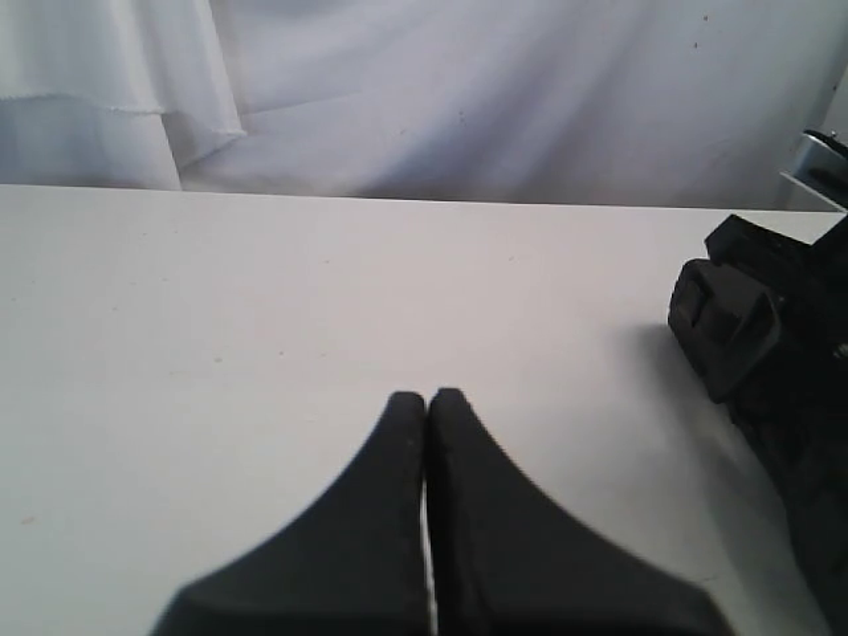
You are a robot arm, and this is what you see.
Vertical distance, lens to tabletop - 0.277 meters
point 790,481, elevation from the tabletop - 0.040 meters
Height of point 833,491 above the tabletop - 0.060 meters
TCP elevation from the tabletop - 0.188 meters
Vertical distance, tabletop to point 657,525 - 0.000 meters
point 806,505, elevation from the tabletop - 0.045 meters
